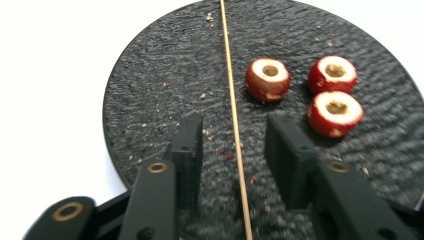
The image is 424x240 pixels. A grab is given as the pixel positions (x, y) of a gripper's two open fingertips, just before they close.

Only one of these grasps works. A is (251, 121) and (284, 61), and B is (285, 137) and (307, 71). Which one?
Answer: A

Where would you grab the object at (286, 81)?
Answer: [[234, 100], [292, 75]]

